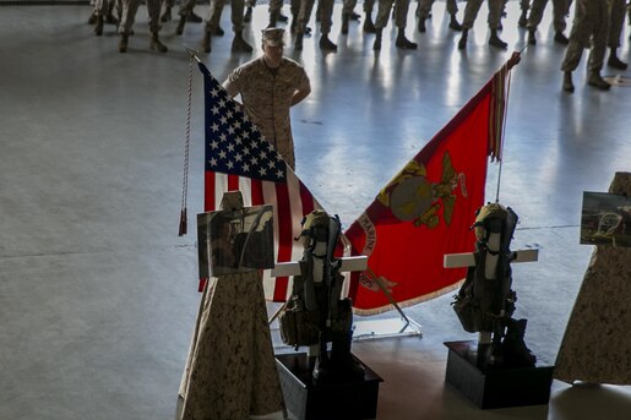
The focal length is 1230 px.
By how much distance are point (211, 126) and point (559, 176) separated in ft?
19.0

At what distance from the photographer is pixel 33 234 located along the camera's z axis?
10246 mm

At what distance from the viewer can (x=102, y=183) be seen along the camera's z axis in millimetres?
11697

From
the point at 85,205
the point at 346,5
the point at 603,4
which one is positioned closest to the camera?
the point at 85,205

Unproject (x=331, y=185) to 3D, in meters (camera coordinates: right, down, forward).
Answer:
(0.15, -0.24, 11.96)

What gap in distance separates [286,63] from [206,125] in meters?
1.72

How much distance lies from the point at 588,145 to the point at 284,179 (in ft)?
21.9

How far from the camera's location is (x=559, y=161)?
43.7ft

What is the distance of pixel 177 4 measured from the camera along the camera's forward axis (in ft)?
68.5

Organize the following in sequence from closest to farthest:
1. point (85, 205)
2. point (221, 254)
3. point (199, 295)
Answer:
point (221, 254) → point (199, 295) → point (85, 205)

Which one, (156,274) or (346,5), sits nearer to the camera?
(156,274)

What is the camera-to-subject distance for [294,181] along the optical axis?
8318 millimetres

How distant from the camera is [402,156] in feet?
43.1

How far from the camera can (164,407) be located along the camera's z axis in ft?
24.6

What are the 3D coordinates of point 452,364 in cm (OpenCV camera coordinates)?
(89, 101, 808)

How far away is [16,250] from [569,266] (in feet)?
14.9

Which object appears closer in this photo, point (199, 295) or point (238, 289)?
point (238, 289)

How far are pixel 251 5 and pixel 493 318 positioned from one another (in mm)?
13033

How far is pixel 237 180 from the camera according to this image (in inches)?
316

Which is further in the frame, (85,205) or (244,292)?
(85,205)

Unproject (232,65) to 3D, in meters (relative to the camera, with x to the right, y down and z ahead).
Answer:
(-1.13, -1.96, 16.63)

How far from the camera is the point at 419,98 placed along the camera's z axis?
1564cm

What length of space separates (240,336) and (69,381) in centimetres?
127
